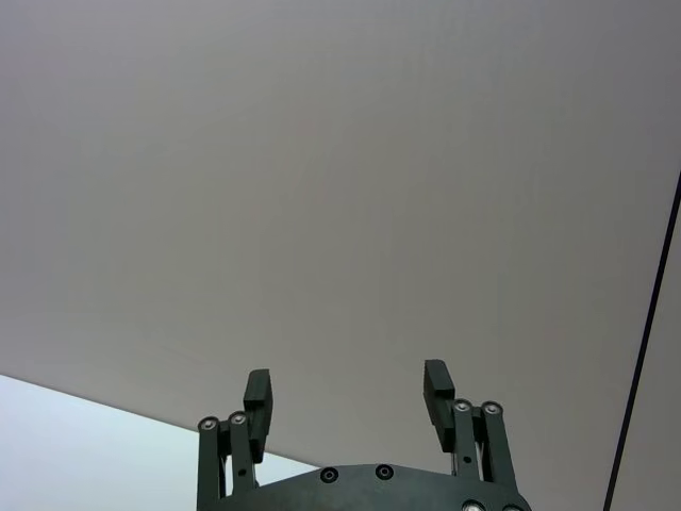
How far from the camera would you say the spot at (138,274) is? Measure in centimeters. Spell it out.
forty-four centimetres
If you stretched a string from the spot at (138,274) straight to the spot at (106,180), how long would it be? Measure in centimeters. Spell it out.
ten centimetres
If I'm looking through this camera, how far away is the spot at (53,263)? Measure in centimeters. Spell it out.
forty-seven centimetres
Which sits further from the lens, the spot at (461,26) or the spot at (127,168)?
the spot at (127,168)
